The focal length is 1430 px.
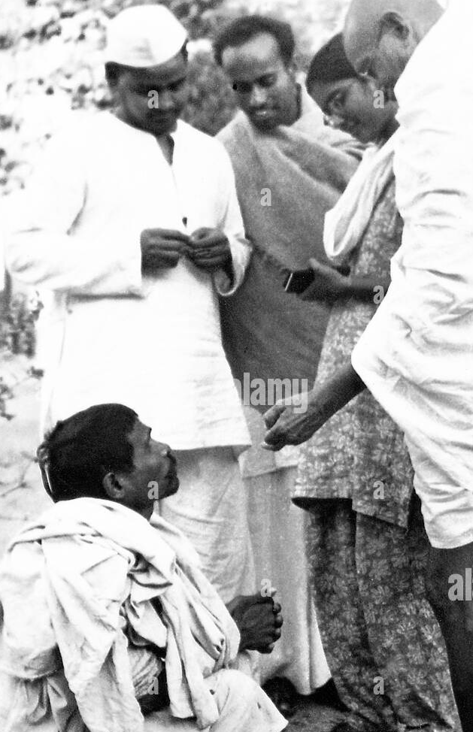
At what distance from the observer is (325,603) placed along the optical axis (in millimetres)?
4137

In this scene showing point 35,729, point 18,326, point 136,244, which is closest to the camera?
point 35,729

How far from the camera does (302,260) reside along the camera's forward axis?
4421 millimetres

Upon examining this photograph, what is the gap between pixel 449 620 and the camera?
3389 millimetres

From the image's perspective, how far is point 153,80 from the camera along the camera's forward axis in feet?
13.2

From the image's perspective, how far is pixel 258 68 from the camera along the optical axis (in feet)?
13.8

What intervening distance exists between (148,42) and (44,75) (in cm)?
94

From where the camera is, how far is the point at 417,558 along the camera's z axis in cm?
403

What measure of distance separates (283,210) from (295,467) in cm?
81

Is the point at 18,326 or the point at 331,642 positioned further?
the point at 18,326

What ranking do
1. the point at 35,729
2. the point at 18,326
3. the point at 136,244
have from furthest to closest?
the point at 18,326 → the point at 136,244 → the point at 35,729

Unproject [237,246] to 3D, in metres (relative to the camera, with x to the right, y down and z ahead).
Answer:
(0.00, -0.36, 4.28)

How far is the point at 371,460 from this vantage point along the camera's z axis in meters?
3.98

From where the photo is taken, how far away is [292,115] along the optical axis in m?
4.32

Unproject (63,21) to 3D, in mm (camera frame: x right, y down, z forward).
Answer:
(-557, -1110, 4691)

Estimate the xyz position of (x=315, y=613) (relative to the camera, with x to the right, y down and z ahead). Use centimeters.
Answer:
(25, 78, 447)

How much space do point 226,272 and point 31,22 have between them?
119 cm

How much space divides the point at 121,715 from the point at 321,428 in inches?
44.9

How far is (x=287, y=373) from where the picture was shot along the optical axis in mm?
4493

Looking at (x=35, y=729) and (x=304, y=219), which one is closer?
(x=35, y=729)

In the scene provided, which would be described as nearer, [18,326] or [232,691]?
[232,691]

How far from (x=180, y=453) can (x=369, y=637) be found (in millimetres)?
761

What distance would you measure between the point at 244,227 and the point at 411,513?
1043 mm
